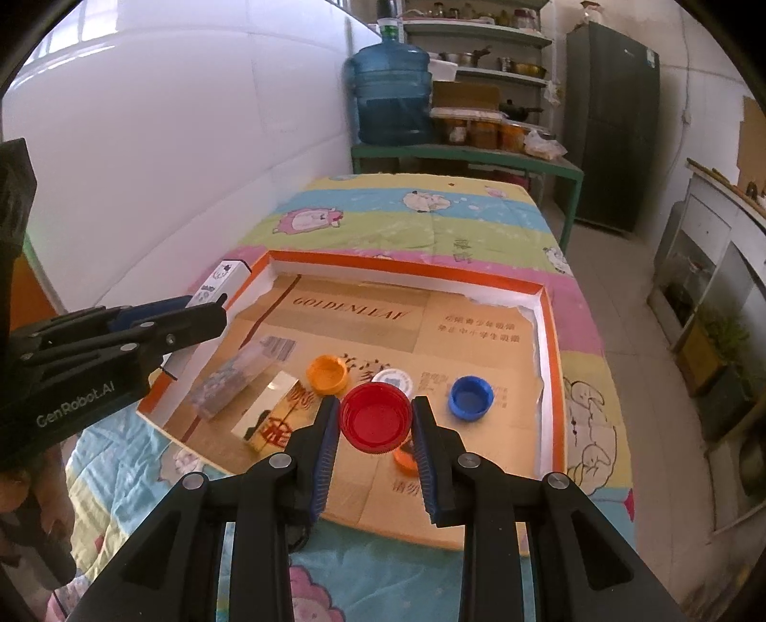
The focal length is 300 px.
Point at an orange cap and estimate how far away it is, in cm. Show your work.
Position in the image: (327, 374)
Edge pixels: (305, 373), (350, 378)
Apparent span = √((350 − 305)² + (378 − 373)²) = 45 px
True span ≈ 3.4 cm
Depth = focal length × true span / apparent span = 300 × 3.4 / 45 = 22.7 cm
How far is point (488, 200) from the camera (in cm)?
48.5
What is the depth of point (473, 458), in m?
0.079
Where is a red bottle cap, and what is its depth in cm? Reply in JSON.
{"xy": [376, 421], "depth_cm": 11.8}
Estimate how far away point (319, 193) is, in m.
0.553
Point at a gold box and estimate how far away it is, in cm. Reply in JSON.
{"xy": [273, 419], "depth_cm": 19.9}
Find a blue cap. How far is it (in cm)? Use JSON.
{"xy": [472, 397], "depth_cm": 19.7}
